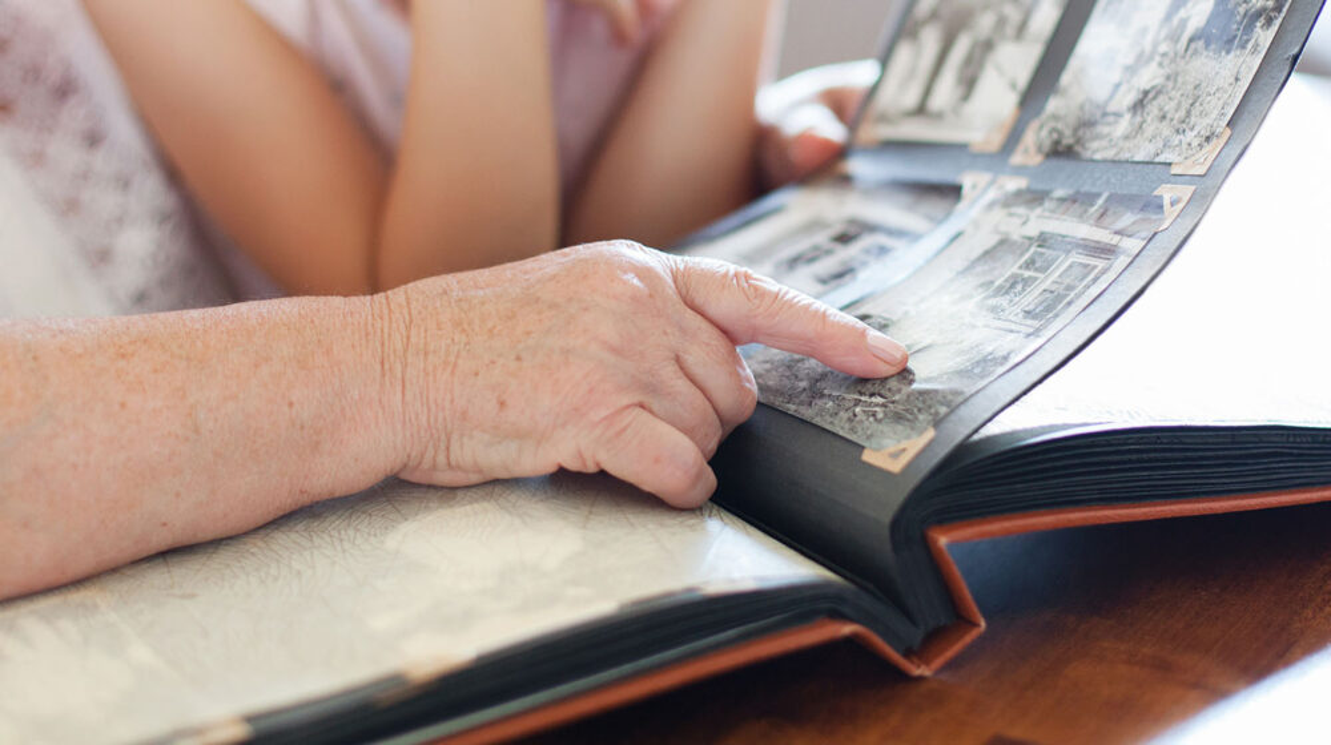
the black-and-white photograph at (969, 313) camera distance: 32 cm
